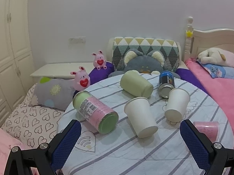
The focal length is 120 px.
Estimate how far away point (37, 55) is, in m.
1.439
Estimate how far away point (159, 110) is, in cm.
36.5
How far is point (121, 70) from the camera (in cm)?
108.8
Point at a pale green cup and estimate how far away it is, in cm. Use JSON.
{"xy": [136, 84], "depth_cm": 40.3}
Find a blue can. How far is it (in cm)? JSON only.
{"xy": [166, 84], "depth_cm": 39.7}
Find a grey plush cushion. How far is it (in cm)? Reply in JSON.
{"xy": [144, 64], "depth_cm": 100.5}
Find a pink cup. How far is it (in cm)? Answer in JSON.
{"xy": [209, 130], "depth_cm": 21.9}
